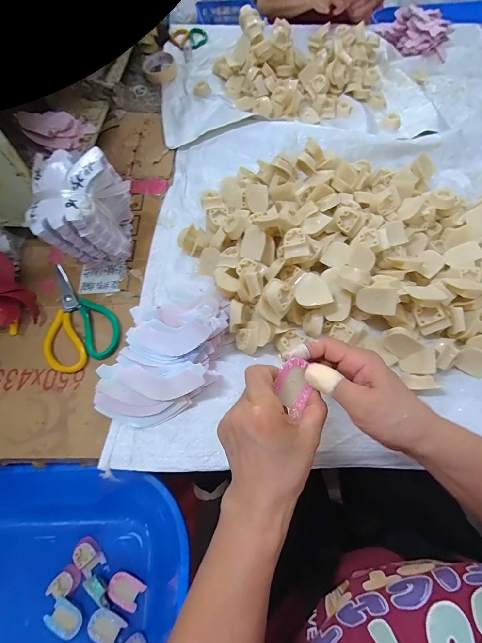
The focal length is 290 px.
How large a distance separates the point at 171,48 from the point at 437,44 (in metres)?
0.698

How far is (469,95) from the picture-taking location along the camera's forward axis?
2.295 ft

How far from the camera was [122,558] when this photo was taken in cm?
49.1

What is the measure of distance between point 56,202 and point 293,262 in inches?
13.16

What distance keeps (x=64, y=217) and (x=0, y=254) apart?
0.169 metres

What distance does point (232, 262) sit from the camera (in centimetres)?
43.9

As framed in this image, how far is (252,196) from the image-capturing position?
1.478 feet

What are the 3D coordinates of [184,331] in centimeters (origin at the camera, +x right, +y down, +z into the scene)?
(-7.5, 1.4, 37.9)

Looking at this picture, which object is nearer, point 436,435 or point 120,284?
point 436,435

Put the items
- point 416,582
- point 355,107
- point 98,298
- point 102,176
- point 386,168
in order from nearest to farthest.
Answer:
point 416,582
point 102,176
point 98,298
point 386,168
point 355,107

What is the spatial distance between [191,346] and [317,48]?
2.752ft

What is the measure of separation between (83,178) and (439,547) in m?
0.644

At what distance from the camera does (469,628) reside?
0.165 metres

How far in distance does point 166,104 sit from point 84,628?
103.1cm

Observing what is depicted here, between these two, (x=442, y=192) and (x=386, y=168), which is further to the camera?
(x=386, y=168)

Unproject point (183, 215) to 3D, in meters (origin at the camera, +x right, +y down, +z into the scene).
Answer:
(-0.106, -0.196, 0.530)

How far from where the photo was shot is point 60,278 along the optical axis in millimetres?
477

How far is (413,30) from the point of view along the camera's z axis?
72.4 centimetres

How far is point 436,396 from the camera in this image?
38.2 cm

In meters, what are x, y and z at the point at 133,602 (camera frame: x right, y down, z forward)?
(-0.171, 0.449, 0.457)

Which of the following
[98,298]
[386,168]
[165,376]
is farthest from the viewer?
[386,168]

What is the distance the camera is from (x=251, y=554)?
0.701ft
